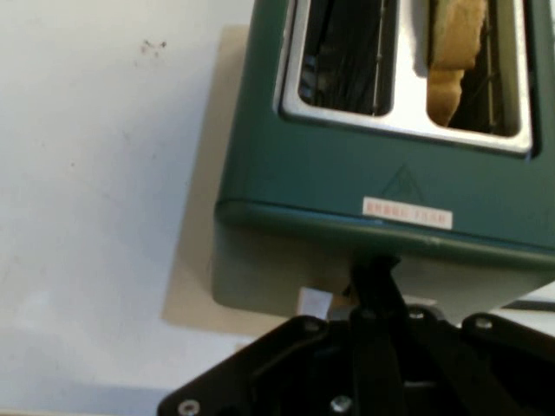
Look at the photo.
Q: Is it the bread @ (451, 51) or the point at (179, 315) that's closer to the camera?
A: The bread @ (451, 51).
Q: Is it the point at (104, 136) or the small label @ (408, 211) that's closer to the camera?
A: The small label @ (408, 211).
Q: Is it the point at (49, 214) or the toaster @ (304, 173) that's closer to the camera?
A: The toaster @ (304, 173).
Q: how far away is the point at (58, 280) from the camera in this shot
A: Looks like 31.1cm.
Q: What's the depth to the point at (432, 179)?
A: Maybe 17.8cm.
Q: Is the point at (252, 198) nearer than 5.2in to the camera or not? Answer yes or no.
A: No.
